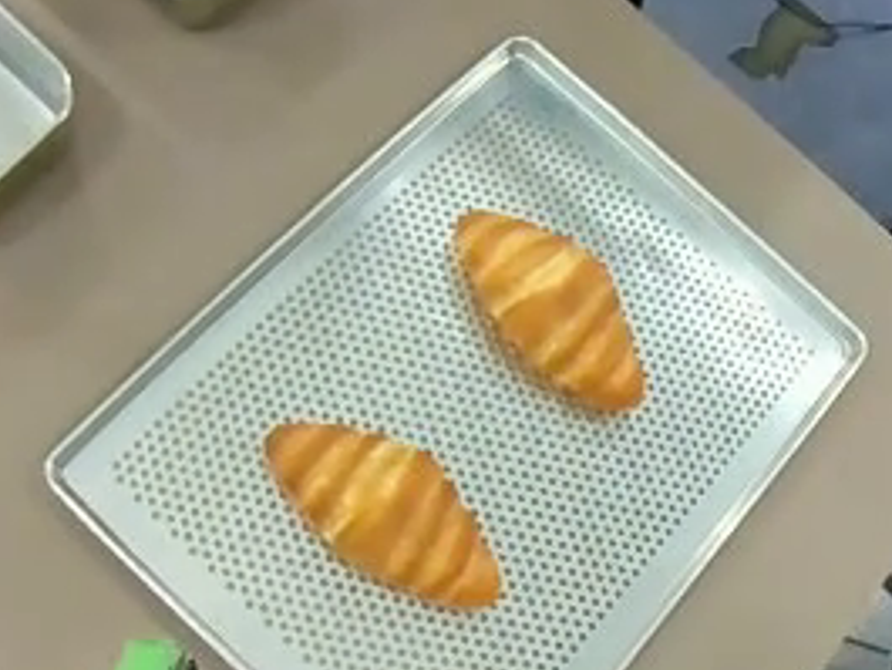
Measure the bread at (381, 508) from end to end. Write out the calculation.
Real span ≈ 12.5 cm
Edges: (271, 464), (490, 552)
Apparent span = √((490 - 271)² + (552 - 464)²) = 236 px
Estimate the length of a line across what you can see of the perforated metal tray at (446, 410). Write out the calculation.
Real span ≈ 30.7 cm
Edges: (269, 252), (668, 608)
Apparent span = √((668 - 269)² + (608 - 252)²) = 535 px
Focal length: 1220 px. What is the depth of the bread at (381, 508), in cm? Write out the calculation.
Depth = focal length × real span / apparent span = 1220 × 12.5 / 236 = 64.6 cm
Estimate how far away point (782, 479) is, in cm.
72.4
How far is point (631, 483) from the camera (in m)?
0.70
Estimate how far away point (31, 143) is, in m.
0.62
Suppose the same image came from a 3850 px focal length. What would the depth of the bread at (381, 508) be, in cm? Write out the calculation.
Depth = focal length × real span / apparent span = 3850 × 12.5 / 236 = 203.9 cm
